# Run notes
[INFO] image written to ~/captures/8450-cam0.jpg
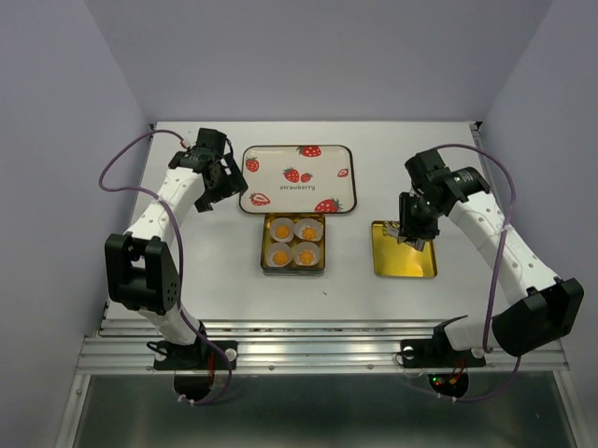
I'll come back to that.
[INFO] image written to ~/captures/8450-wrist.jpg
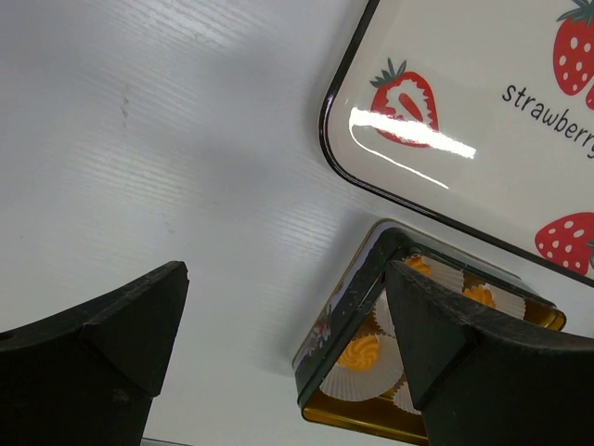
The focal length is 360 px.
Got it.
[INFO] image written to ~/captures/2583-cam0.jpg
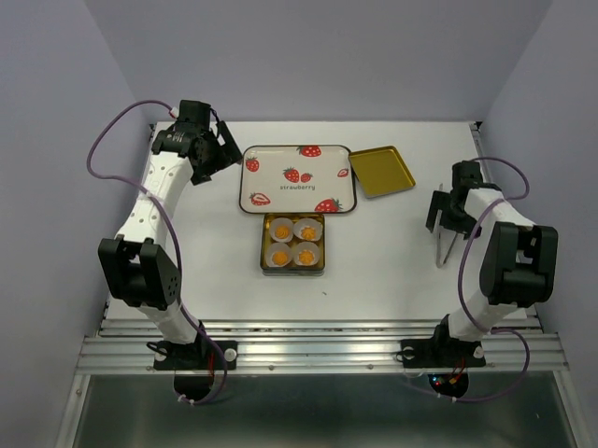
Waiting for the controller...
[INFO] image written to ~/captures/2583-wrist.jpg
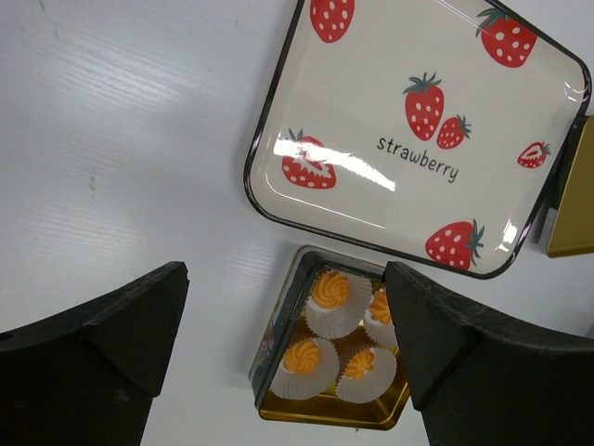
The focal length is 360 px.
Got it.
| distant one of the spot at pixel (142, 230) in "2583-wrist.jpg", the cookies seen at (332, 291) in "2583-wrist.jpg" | cookies seen at (332, 291) in "2583-wrist.jpg" |
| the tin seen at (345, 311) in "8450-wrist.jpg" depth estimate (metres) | 0.28 |
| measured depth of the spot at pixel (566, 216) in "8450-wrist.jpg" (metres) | 0.31 |
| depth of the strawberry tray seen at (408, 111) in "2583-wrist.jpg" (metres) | 0.36 |
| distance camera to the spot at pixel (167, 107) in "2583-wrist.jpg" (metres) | 0.30 |
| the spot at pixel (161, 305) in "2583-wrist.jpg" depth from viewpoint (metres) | 0.12 |
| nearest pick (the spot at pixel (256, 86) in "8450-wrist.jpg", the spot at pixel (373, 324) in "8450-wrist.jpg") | spot at pixel (256, 86) in "8450-wrist.jpg" |
